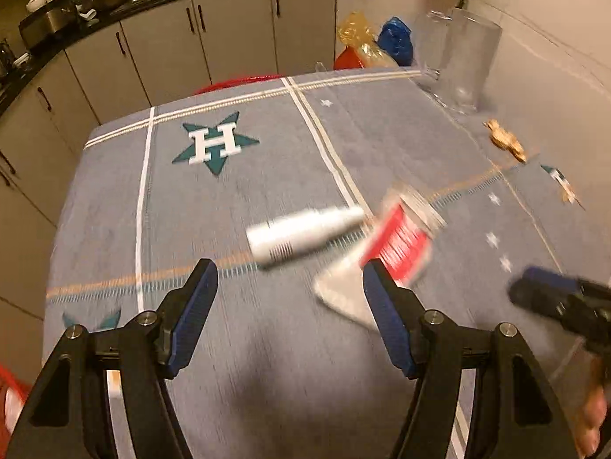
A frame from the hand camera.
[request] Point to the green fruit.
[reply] not in view
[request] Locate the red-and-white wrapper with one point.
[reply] (385, 252)
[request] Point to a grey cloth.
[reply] (249, 172)
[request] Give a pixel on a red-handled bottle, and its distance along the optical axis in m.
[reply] no red-handled bottle visible
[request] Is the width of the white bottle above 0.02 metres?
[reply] yes
